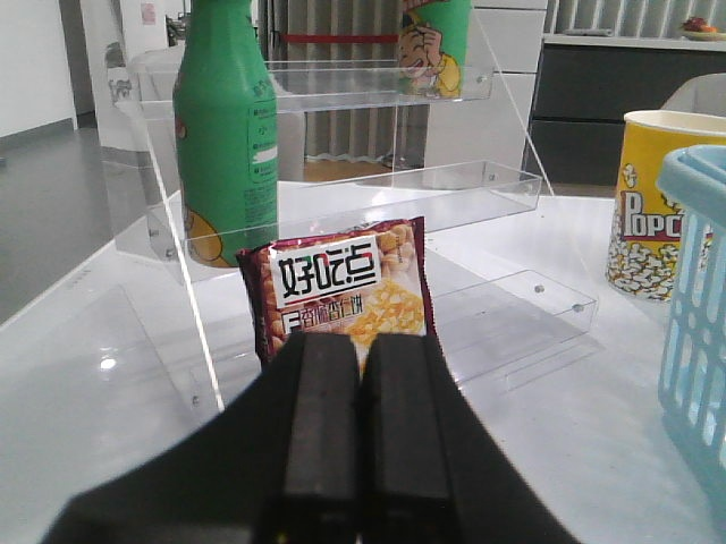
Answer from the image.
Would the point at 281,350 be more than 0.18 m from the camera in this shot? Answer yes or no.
no
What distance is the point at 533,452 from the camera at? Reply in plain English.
Around 0.37 m.
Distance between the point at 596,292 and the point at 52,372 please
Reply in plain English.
Best guess: 0.51 m.
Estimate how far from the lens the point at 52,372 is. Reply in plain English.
0.43 m from the camera.
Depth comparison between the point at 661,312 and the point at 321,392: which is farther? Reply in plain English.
That would be the point at 661,312.
